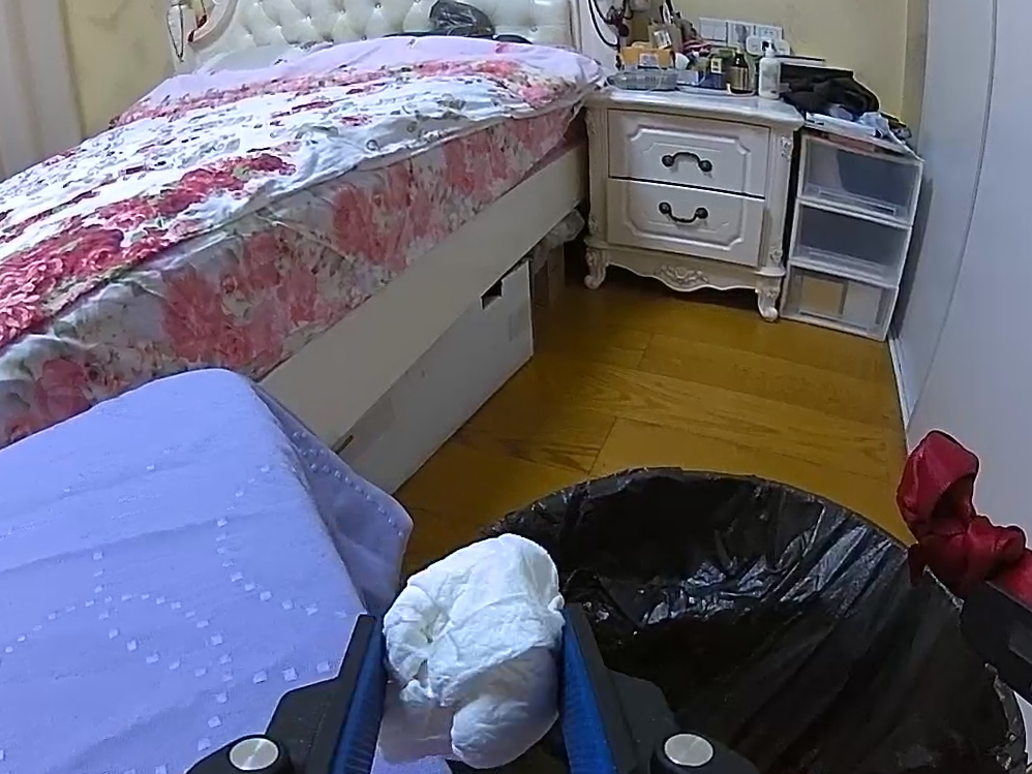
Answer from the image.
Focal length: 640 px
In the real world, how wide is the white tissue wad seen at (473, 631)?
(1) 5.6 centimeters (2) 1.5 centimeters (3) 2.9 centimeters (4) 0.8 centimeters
(3) 2.9 centimeters
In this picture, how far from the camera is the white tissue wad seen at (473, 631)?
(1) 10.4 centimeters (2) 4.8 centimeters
(1) 10.4 centimeters
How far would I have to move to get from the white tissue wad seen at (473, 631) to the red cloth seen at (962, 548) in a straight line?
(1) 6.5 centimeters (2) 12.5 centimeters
(2) 12.5 centimeters
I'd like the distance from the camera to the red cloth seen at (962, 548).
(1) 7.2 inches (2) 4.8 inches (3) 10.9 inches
(2) 4.8 inches
